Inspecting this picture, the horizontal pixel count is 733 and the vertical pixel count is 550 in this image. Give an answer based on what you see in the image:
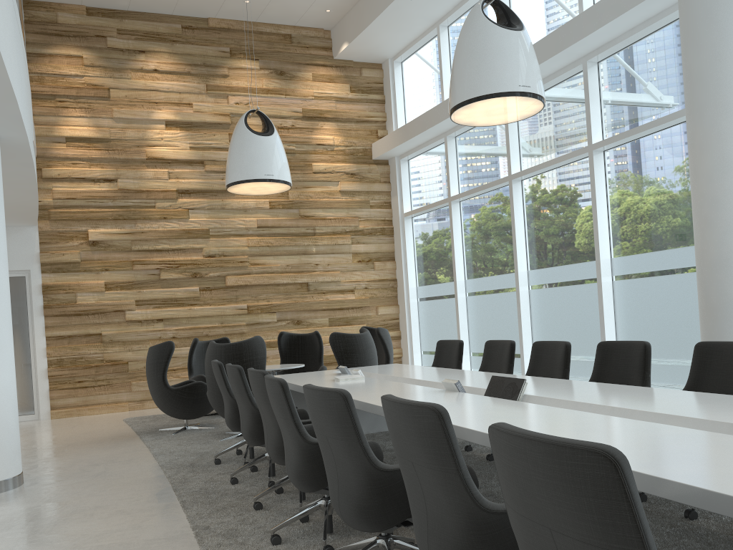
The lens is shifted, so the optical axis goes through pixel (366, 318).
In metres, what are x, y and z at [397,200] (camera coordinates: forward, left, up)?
(12.03, -0.59, 2.25)

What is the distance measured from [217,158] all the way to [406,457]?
32.1ft

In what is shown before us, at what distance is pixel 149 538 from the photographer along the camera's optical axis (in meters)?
3.93

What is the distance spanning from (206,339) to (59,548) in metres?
7.29

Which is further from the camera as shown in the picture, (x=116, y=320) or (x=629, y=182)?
(x=116, y=320)

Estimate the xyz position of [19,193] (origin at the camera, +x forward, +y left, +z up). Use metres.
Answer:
(7.88, 4.30, 1.55)

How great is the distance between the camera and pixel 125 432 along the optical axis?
8.20 metres

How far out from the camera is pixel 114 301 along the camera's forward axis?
412 inches

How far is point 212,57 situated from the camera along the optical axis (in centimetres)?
1114

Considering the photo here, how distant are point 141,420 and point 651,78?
26.2 feet

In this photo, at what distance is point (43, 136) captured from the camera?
1017cm

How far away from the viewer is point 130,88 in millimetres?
10649

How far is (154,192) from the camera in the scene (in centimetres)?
1071

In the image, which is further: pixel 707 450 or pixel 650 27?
pixel 650 27

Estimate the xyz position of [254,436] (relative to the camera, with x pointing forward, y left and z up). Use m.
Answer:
(4.97, 0.88, -0.92)

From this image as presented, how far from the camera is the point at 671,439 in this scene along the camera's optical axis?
7.73 feet

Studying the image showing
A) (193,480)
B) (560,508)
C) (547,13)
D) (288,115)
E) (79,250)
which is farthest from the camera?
(288,115)

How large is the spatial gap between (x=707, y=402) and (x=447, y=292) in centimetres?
807

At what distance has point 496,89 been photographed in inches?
214

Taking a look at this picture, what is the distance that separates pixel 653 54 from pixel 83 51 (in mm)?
8646

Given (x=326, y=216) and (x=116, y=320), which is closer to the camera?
(x=116, y=320)

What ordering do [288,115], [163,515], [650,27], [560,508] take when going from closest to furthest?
[560,508]
[163,515]
[650,27]
[288,115]

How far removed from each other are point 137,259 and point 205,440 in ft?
15.4
